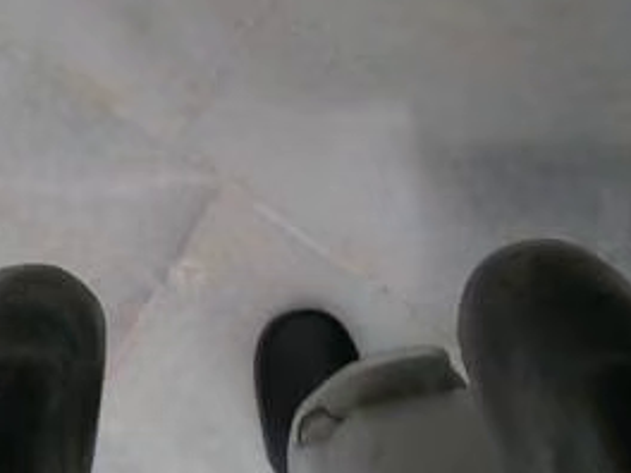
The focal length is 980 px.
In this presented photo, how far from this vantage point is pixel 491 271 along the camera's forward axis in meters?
0.108

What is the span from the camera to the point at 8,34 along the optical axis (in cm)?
59.6

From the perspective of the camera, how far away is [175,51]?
23.86 inches

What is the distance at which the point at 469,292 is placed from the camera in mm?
109

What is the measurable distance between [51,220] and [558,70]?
1.089 ft

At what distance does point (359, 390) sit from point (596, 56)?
1.386 feet

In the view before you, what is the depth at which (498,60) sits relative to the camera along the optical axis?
625 mm

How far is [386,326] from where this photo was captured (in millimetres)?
618

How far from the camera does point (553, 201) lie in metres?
0.629

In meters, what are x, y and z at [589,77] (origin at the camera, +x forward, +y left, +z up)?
(0.631, -0.170, 0.099)

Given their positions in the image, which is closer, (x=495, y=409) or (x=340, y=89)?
(x=495, y=409)

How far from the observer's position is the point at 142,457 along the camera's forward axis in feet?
1.981

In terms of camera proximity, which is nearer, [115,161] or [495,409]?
[495,409]

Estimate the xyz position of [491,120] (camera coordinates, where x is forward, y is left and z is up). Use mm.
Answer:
(625, -109, 72)

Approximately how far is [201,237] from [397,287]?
127mm

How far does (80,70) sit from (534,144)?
289mm

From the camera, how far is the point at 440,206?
62.2 centimetres

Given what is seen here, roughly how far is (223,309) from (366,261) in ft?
0.312

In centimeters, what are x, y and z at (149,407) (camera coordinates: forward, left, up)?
(60.4, 10.5, -10.8)

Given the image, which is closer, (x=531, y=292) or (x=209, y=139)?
(x=531, y=292)

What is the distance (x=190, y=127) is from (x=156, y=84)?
1.34 inches
